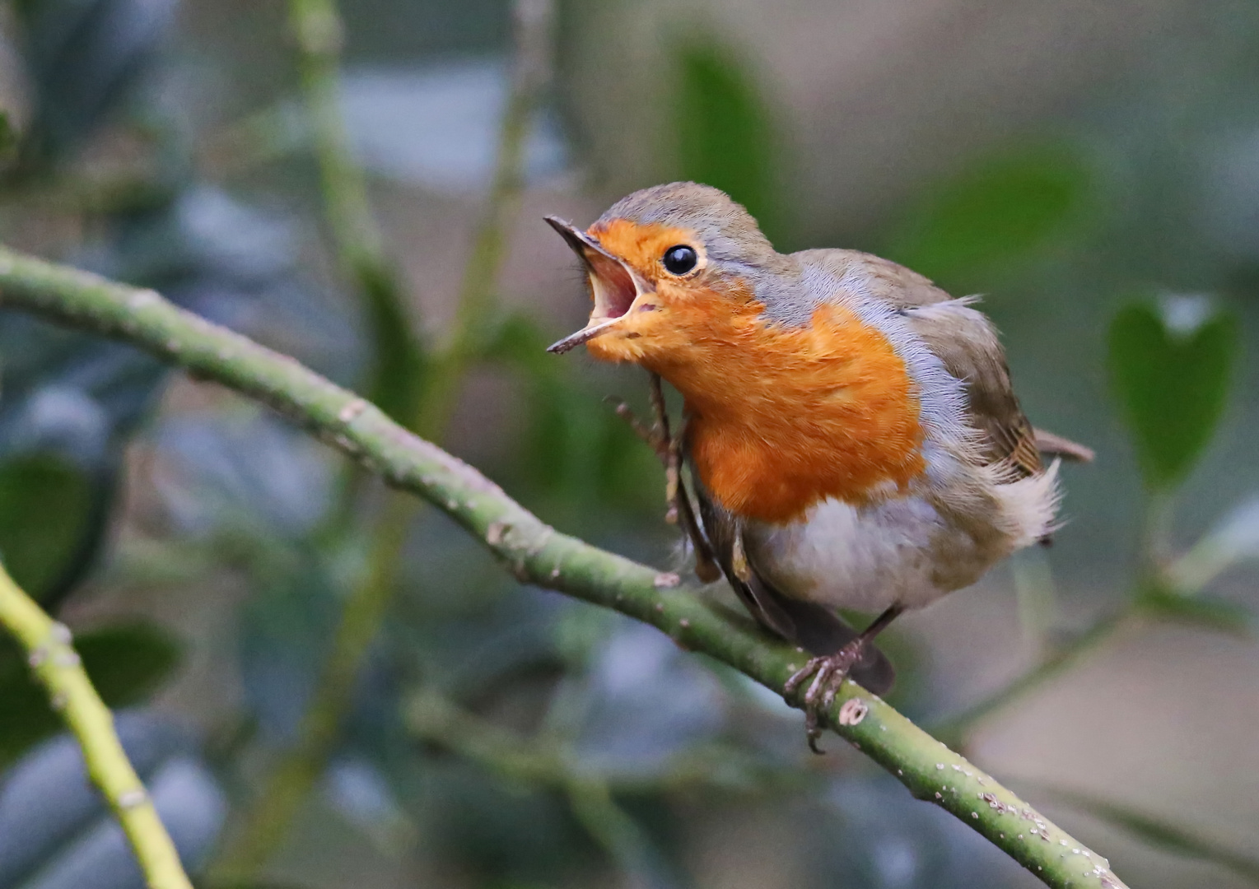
Set the gripper width for the robin @ (820, 420): how wide is it, in cm? Approx. 5.3 cm.
Could you estimate how far the robin @ (820, 420) is from the camera, in cm? Approx. 28.5 cm.
